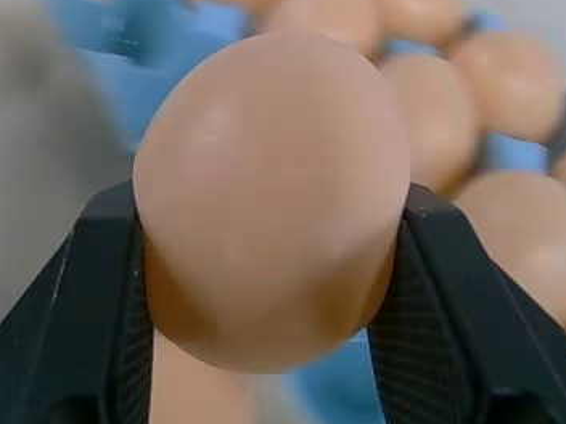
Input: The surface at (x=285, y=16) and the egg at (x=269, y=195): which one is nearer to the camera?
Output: The egg at (x=269, y=195).
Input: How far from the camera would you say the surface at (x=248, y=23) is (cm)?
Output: 22.9 cm.
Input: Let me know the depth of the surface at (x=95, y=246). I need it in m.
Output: 0.070 m.
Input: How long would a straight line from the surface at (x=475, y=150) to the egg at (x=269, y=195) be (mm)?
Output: 147 mm.
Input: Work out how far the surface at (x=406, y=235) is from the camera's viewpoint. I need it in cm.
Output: 7.7 cm.
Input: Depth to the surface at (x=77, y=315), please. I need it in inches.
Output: 2.5 in.
